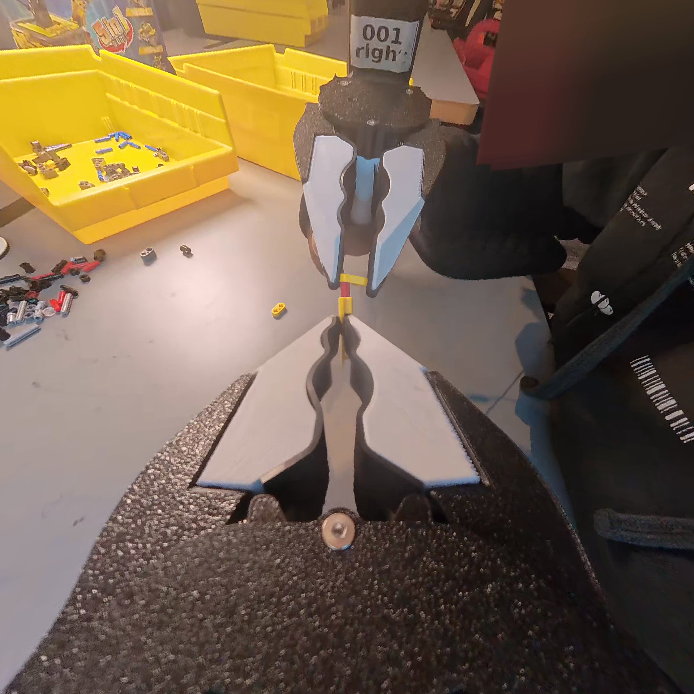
Find the distance between the small yellow beam seen at <353, 279> and the grey table seen at <150, 375>. No need to be exact. Use a full sentence.
=> The small yellow beam seen at <353, 279> and the grey table seen at <150, 375> are 178 mm apart.
What's the difference between how far the small yellow link seen at <278, 309> is and how far the small yellow beam seen at <353, 279> is from the camera? No need to be exact. Use a full sentence.
=> The distance from the camera to the small yellow link seen at <278, 309> exceeds that to the small yellow beam seen at <353, 279> by 119 mm.
Please tell me the depth of pixel <309, 381> as seen from the camera. No need to be exact. Use a full sentence.
=> The depth of pixel <309, 381> is 93 mm.
Is it the case that the grey table seen at <150, 375> is closer to the camera than pixel <659, 295>? Write 1 for yes and 0 for no.
=> 0
Estimate depth: pixel <265, 466>. No need to be exact. Use a full sentence.
=> The estimated depth of pixel <265, 466> from the camera is 67 mm.
What's the depth to pixel <270, 82>? No need to be exact. Use a full sentence.
=> Pixel <270, 82> appears at a camera distance of 537 mm.
Judging from the image, how far is pixel <462, 286> from the small yellow link seen at <278, 309>? No need to be exact. Use a full sentence.
=> The distance separating pixel <462, 286> and the small yellow link seen at <278, 309> is roughly 194 mm.
